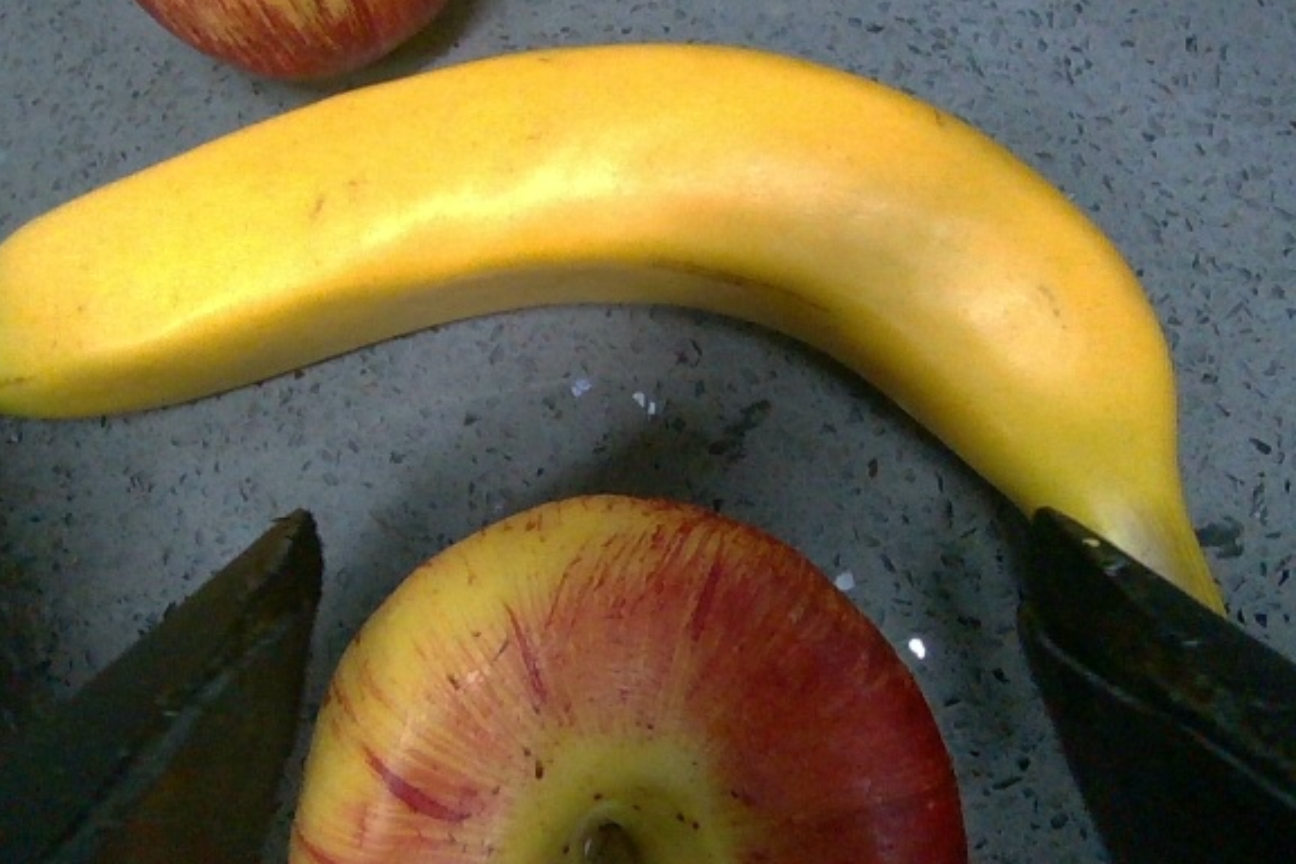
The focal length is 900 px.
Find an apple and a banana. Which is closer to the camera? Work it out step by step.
Apple: pixel (617, 678), depth ~ 7.9 cm
Banana: pixel (788, 194), depth ~ 11.9 cm
Comparison: 7.9 < 11.9
Answer: apple
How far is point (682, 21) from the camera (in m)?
0.17
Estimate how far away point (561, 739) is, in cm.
7.9
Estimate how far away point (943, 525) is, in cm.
13.6
